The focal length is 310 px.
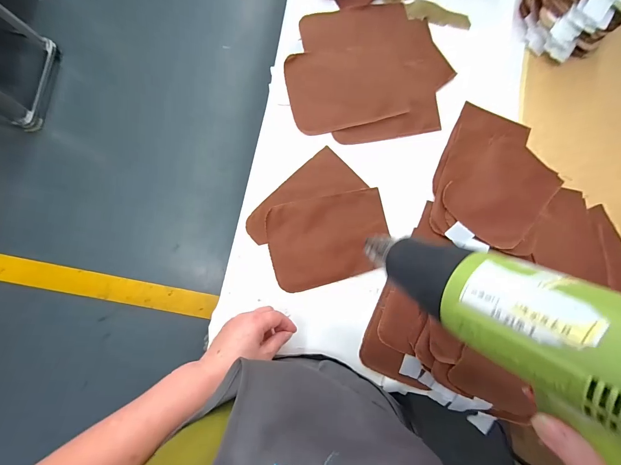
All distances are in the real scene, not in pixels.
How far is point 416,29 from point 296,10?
20.6 cm

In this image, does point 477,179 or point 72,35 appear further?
point 72,35

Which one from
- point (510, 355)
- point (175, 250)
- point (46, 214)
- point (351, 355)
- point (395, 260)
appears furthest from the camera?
point (175, 250)

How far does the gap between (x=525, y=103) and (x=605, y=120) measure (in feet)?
0.46

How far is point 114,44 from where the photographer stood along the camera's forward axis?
134.1 centimetres

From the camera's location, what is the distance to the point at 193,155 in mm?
1639

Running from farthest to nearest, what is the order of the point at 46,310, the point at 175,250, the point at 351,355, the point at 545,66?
1. the point at 175,250
2. the point at 46,310
3. the point at 545,66
4. the point at 351,355

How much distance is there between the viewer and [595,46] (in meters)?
0.54

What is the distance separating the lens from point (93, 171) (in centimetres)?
145.4

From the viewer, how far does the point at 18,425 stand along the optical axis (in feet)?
3.50

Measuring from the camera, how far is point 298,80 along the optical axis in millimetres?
489

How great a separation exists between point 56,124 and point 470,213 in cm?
154.3

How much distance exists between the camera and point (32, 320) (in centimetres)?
121.2

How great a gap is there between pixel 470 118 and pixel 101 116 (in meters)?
1.53

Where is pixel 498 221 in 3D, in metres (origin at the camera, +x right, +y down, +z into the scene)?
(0.290, -0.017, 0.479)

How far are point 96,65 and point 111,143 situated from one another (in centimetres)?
32.5

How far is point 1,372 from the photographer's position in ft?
3.73

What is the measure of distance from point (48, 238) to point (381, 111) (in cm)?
159.3

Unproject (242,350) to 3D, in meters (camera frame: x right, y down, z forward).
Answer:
(-0.079, 0.137, 0.362)

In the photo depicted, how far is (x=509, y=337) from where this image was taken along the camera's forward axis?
0.621ft

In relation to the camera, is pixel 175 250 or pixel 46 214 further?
pixel 175 250

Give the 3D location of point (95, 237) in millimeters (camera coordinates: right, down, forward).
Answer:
(-1078, 25, 1556)

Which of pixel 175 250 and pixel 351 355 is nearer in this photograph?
pixel 351 355
